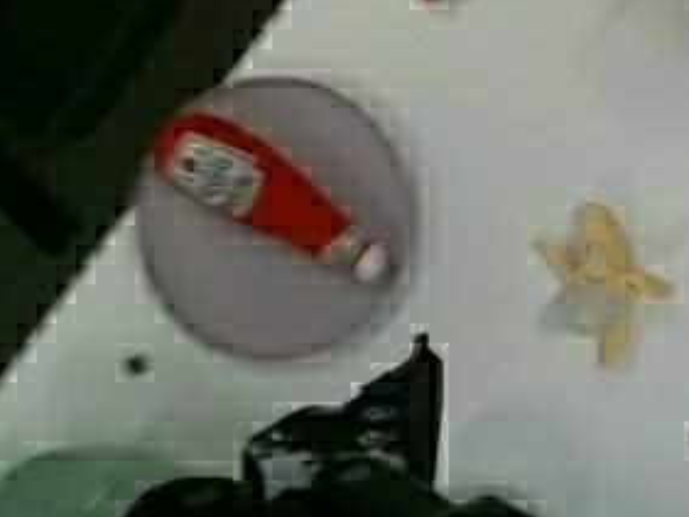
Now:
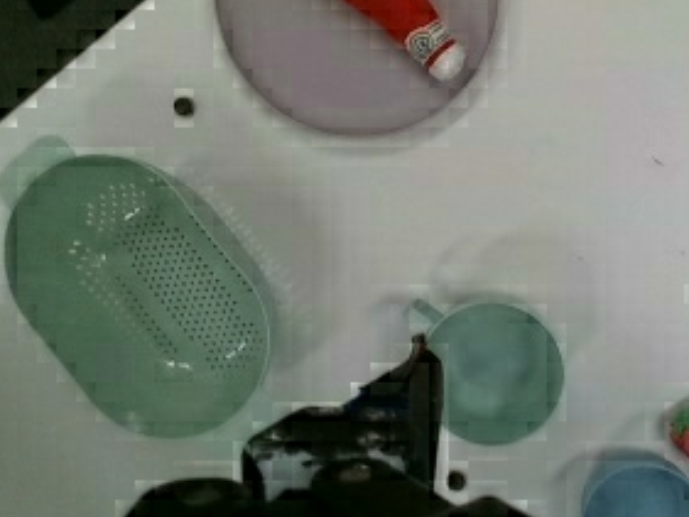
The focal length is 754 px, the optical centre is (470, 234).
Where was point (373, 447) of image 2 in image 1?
on the gripper
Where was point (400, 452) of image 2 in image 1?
on the gripper
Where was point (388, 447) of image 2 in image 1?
on the gripper
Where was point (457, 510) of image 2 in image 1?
on the gripper
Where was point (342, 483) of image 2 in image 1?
on the gripper
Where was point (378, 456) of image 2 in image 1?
on the gripper
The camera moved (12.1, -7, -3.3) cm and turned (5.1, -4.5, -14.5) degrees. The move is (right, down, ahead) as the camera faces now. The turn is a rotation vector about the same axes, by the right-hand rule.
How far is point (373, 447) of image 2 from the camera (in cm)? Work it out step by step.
Match in image 1: it moves with the camera, so can't triangulate
Estimated depth ≈ 11.0 cm
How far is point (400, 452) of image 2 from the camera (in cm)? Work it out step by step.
Match in image 1: it moves with the camera, so can't triangulate
Estimated depth ≈ 11.1 cm
